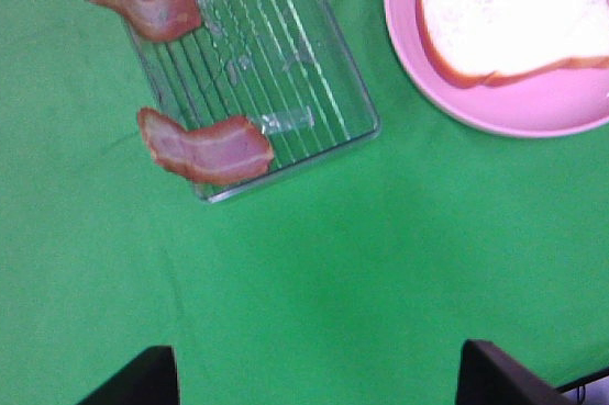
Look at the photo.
Q: Give me the side offset to the round pink plate at (555, 103), measured from the fingertips. Answer in a sentence.
A: The sideways correction needed to align the end effector with the round pink plate at (555, 103) is 18.1 cm to the right.
Q: vertical offset of the round pink plate at (555, 103) from the tool axis in the end effector's frame? Answer in a sentence.
A: Looking through the wrist camera, the vertical separation between the gripper's forward line and the round pink plate at (555, 103) is 2.3 cm up.
Q: Where is the strip at (225, 153) left-right relative to the gripper fingers, and how far? Answer in a sentence.
A: Relative to the jaws, the side-to-side position of the strip at (225, 153) is 6.2 cm to the left.
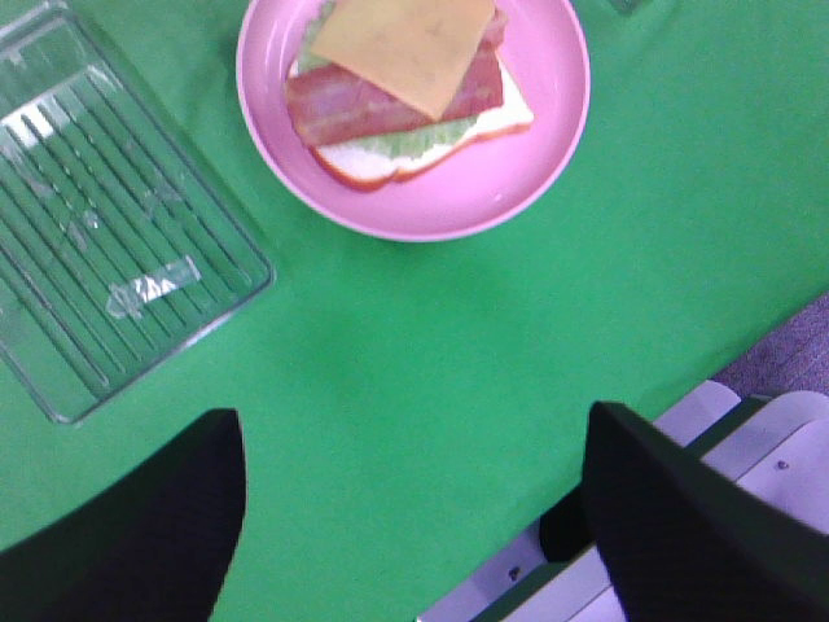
Q: Give me the side offset to the thin yellow cheese square at (412, 48), measured from the fingertips. Answer in a sentence.
A: The sideways correction needed to align the end effector with the thin yellow cheese square at (412, 48) is 0.5 cm to the right.
Q: vertical offset of the thin yellow cheese square at (412, 48) from the tool axis in the end effector's frame? Answer in a sentence.
A: Looking through the wrist camera, the vertical separation between the gripper's forward line and the thin yellow cheese square at (412, 48) is 6.7 cm up.
Q: Where is the round pink plate at (490, 180) left-right relative to the gripper fingers, and how far? Answer in a sentence.
A: Relative to the jaws, the side-to-side position of the round pink plate at (490, 180) is 5.4 cm to the right.
